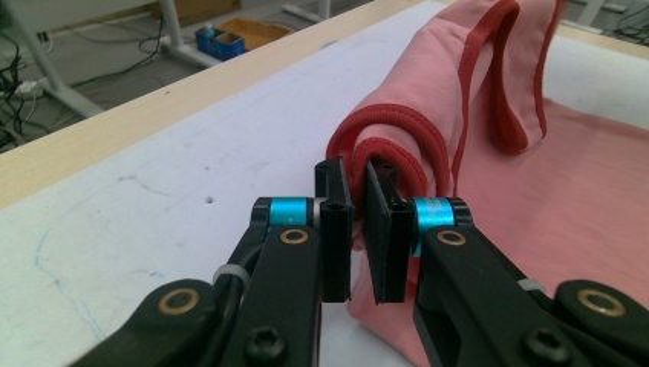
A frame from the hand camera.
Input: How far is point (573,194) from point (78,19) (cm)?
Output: 175.8 cm
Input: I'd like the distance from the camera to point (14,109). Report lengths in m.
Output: 1.354 m
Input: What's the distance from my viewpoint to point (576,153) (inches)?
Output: 11.0 in
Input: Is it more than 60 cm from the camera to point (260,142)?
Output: no
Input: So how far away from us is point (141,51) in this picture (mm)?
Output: 1752 mm
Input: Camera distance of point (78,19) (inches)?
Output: 53.0 in
